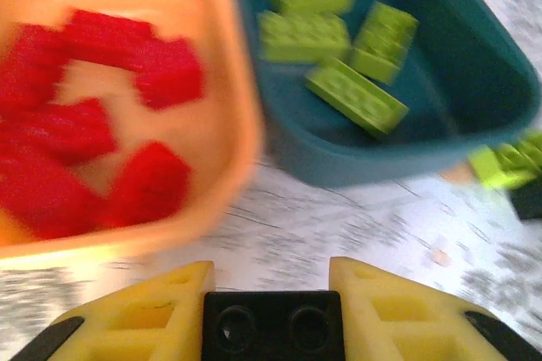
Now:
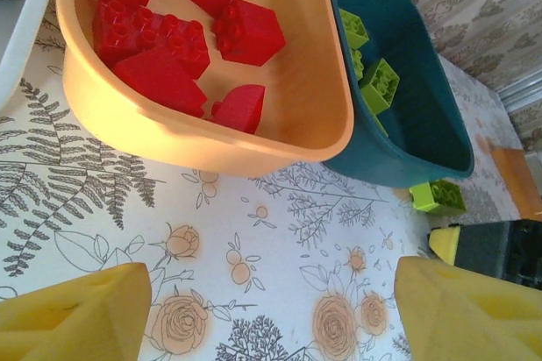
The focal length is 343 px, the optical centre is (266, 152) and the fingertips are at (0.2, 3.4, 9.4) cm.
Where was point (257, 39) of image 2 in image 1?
[167, 80]
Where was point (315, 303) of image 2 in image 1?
out of view
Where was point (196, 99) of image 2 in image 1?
[76, 195]
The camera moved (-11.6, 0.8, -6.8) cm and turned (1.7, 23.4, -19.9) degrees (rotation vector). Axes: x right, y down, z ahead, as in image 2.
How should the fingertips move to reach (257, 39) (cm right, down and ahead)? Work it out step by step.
Same point in image 1: (167, 80)
Lens distortion: small
Without the rotation = (167, 80) rotated by (-1.7, -23.4, 19.9) degrees = (28, 13)
Shift in x = 28 - 257 = -229 px
Pixels from centre = 28 - 266 = -238 px
Depth = (focal length · move right - pixels from centre · move ahead) / shift = (343 · (-11.6) - (-238) · (-6.8)) / (-229) = (-3978.8 - 1618.4) / (-229) = -5597.2 / (-229) = 24.4 cm
Right of the camera = (x - centre x) · depth / focal length = (257 - 266) · 24.4 / 343 = -0.6 cm
Down from the camera = (y - centre y) · depth / focal length = (39 - 152) · 24.4 / 343 = -8.0 cm
From the fingertips = (right, down, depth) - fingertips = (-0.6, -8.0, 24.4) - (0.2, 3.4, 9.4) = (-0.8, -11.4, 15.0) cm
Would closing now pinch that exact spot? no
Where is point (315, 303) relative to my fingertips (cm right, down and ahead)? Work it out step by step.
Same point in image 1: out of view, so can't triangulate
Depth by eye ≈ 21.9 cm
Right of the camera ≈ 3.2 cm
Down from the camera ≈ 9.8 cm
From the fingertips = (right, down, depth) - fingertips = (3.2, 9.8, 21.9) - (0.2, 3.4, 9.4) = (3.0, 6.4, 12.5) cm
Would closing now pinch that exact spot? no
